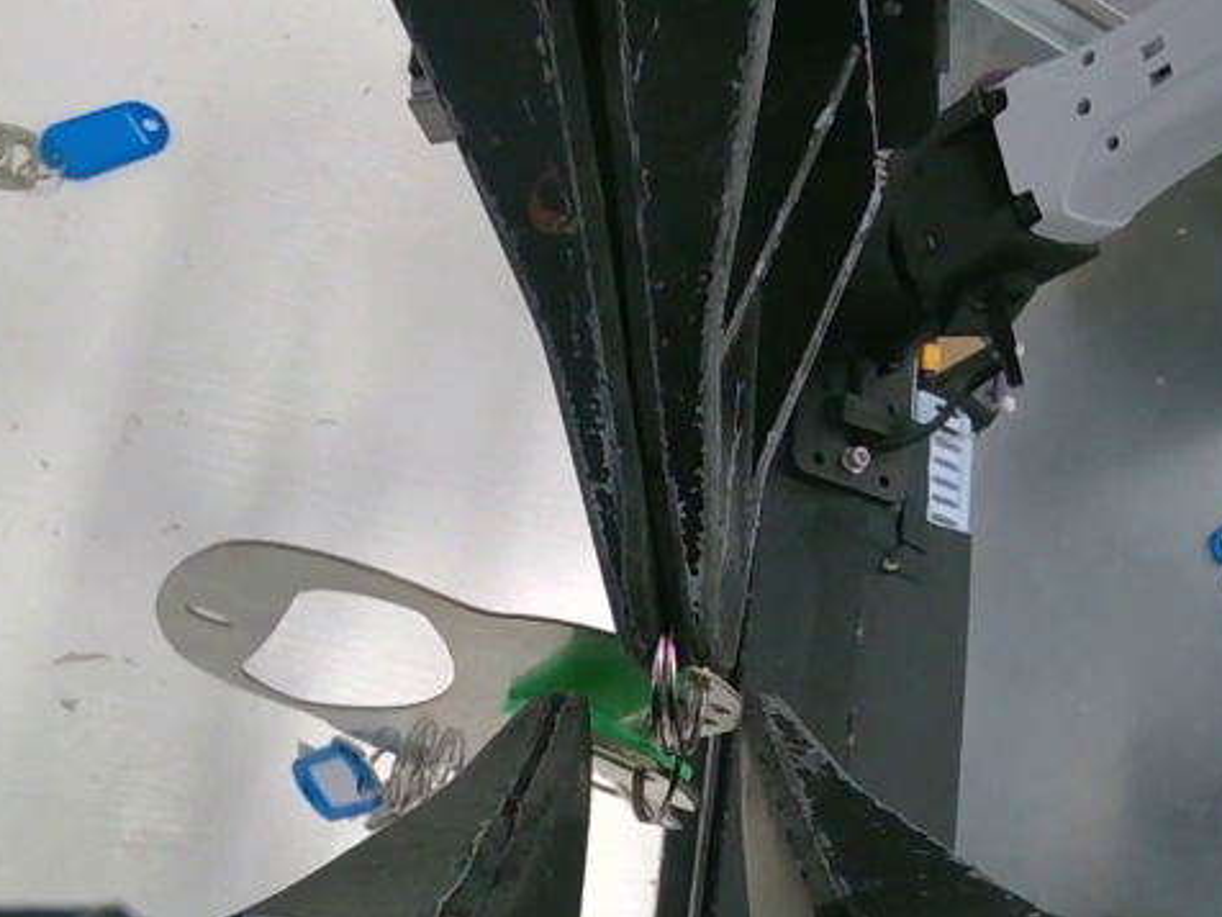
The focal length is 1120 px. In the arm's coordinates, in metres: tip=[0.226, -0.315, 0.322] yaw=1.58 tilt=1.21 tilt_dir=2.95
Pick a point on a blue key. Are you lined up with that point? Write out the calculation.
Blue key: pixel (96, 142)
Spot straight below the gripper: (662, 721)
Gap right in the image ≈ -0.102 m
Gap up in the image ≈ 0.254 m
Image right, in the arm's axes = (cos(yaw), sin(yaw)) = (cos(1.58), sin(1.58)) = (-0.009, 1.000)
Image up, in the arm's axes = (-sin(yaw), cos(yaw)) = (-1.000, -0.009)
Move = gap right × image right + gap up × image up = -0.102 × (-0.009, 1.000) + 0.254 × (-1.000, -0.009) = (-0.253, -0.104) m
Target = tip + move = (0.226, -0.315) + (-0.253, -0.104) = (-0.027, -0.419) m
Distance to move = √((-0.253)² + (-0.104)²) = 0.274 m
Lined up (within 0.02 m)? 0.274 ≥ 0.02, so no
